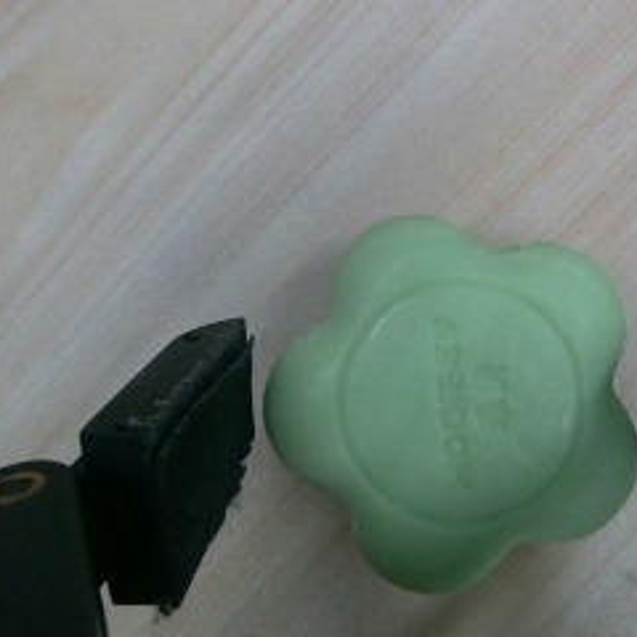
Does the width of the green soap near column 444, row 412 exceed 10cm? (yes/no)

No.

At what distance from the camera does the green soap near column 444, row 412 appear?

8.9cm.

